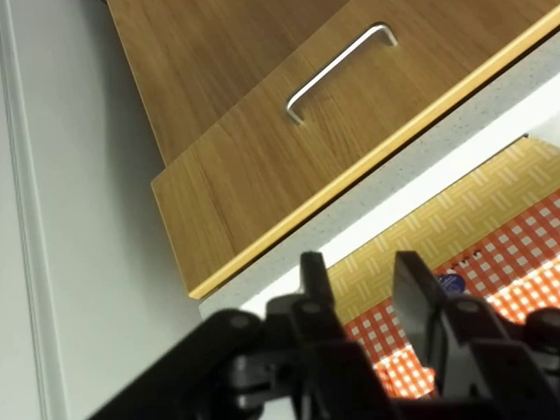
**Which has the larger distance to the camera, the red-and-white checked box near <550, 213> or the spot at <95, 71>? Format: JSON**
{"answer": "spot at <95, 71>"}

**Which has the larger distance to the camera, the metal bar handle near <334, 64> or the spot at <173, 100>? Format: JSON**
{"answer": "spot at <173, 100>"}

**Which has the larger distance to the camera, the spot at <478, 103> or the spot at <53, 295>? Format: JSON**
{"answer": "spot at <53, 295>"}

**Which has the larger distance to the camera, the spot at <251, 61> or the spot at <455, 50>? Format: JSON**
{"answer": "spot at <251, 61>"}

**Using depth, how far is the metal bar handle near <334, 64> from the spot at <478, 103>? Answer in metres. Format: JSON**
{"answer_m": 0.123}

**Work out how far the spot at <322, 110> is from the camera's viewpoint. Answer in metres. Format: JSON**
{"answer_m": 0.439}

